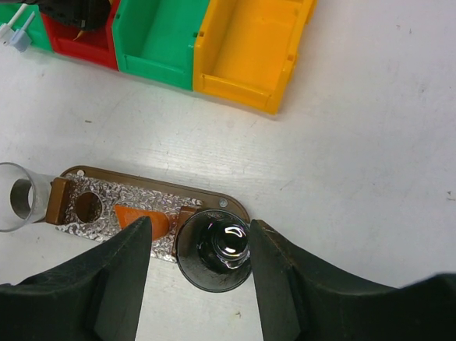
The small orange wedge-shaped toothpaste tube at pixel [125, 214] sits 151 millimetres from the gripper's fingertips.
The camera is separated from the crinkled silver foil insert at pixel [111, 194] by 378 millimetres.
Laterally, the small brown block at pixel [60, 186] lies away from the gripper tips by 177 millimetres left.
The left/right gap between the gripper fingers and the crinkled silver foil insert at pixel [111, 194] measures 112 millimetres left.
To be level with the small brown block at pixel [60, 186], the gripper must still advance 163 millimetres.
